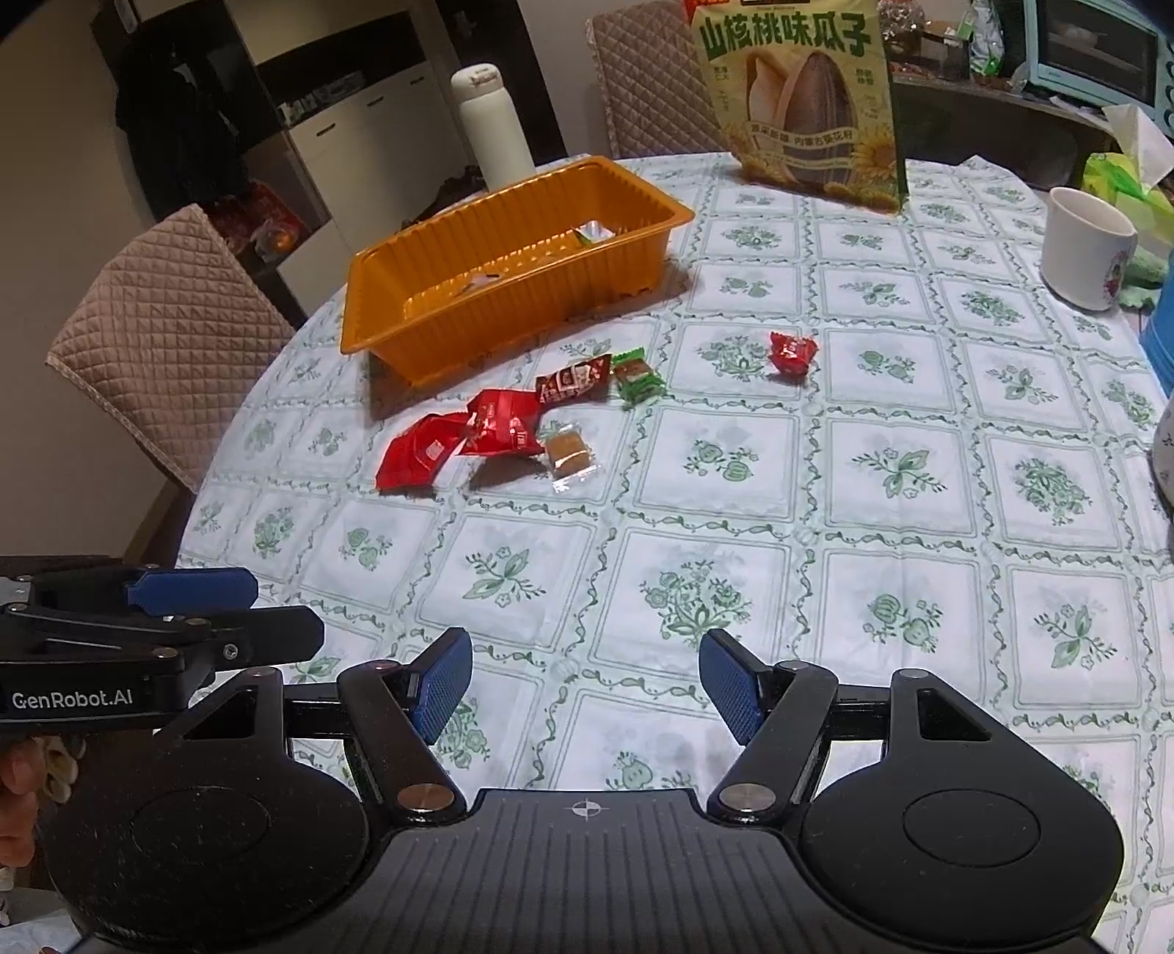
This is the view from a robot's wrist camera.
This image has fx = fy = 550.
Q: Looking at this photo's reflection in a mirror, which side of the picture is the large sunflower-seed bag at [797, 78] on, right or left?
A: left
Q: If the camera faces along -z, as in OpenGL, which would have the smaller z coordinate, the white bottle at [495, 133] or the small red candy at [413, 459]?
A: the white bottle
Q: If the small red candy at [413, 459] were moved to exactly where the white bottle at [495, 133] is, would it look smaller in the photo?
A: yes
